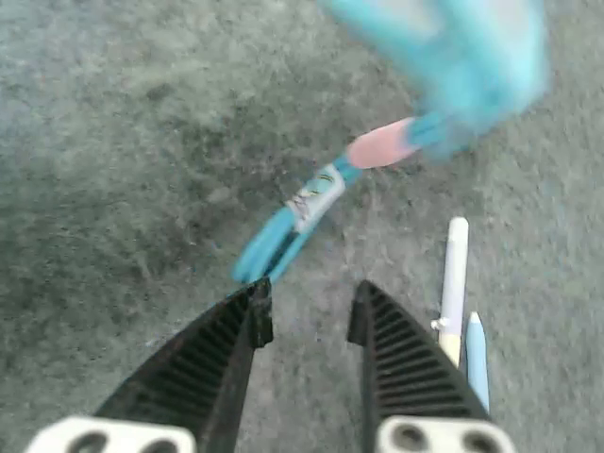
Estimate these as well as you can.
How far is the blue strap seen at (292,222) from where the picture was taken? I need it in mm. About 207 mm.
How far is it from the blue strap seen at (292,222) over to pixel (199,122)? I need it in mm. About 74 mm.
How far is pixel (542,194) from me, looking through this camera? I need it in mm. About 298 mm.
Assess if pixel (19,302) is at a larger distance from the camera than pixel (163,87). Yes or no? No.
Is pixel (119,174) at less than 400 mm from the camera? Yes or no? Yes.
